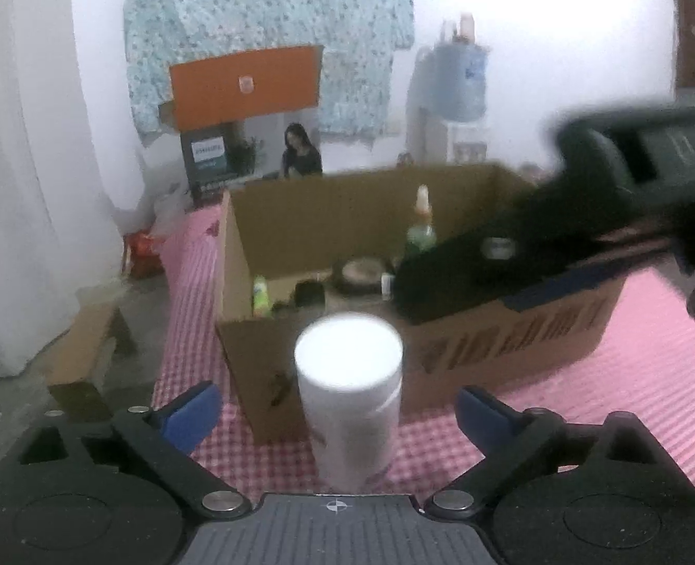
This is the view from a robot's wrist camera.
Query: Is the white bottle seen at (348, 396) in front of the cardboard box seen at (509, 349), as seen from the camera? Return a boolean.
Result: true
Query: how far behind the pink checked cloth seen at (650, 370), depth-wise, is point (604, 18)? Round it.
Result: 54 inches
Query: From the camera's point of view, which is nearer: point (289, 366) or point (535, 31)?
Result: point (289, 366)
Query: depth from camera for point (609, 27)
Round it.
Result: 66 inches
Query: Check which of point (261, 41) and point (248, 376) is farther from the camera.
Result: point (261, 41)
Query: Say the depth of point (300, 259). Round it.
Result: 17 inches
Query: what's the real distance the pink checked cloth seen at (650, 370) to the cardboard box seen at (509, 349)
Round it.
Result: 7 inches
